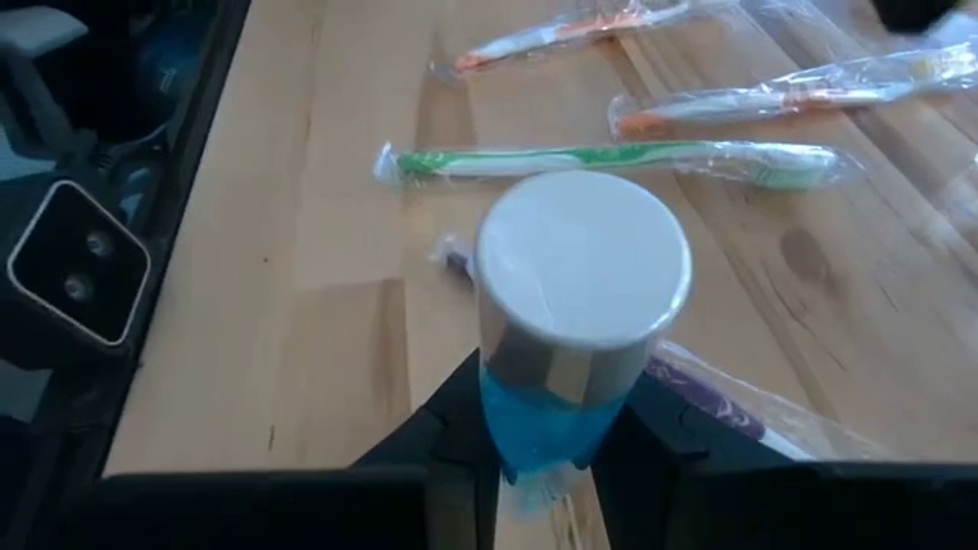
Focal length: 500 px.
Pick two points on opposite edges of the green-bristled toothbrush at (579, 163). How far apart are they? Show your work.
True span ≈ 21.7 cm
Endpoints: (375, 162), (853, 165)
Span in the image = sqrt((853 - 375)^2 + (165 - 162)^2) = 478 px
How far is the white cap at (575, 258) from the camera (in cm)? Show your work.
True span ≈ 2.2 cm
Endpoints: (476, 243), (689, 275)
Span in the image = sqrt((689 - 476)^2 + (275 - 243)^2) = 215 px
Distance from the camera = focal length * true span / span in the image = 500 * 2.2 / 215 = 5.1 cm
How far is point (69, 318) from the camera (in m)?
0.15
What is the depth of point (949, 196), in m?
0.21
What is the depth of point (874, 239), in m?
0.20
